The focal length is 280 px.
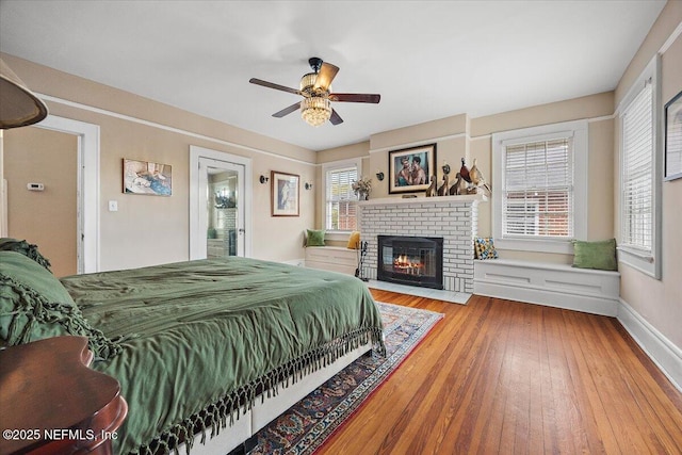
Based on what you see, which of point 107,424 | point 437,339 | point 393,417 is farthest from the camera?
point 437,339

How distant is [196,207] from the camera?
421cm

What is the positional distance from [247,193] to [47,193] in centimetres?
256

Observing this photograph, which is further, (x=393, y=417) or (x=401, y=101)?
(x=401, y=101)

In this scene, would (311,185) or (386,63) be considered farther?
(311,185)

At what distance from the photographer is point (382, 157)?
5.08 metres

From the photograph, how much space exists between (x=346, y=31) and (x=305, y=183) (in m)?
3.87

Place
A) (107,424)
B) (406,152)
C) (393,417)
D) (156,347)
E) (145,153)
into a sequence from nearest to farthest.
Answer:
(107,424) < (156,347) < (393,417) < (145,153) < (406,152)

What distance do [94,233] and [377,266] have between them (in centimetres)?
395

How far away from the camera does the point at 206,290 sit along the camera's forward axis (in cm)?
174

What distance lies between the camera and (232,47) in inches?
103

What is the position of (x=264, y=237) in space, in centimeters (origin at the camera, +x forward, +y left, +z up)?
(525, 142, -18)

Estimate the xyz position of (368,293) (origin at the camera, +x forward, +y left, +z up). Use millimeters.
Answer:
(2143, -206, -501)

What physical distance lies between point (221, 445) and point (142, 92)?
3996mm

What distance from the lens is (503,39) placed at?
251 cm

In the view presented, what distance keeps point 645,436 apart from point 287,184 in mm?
5348

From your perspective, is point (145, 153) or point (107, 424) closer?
point (107, 424)

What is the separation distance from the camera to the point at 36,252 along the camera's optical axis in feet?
5.79

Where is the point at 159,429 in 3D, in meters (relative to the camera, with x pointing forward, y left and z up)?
(0.97, 0.62, -0.69)

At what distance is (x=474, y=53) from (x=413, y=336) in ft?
9.05

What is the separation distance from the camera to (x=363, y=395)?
1.78 metres

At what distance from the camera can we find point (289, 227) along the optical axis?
5.75 m

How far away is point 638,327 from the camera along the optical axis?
2553mm
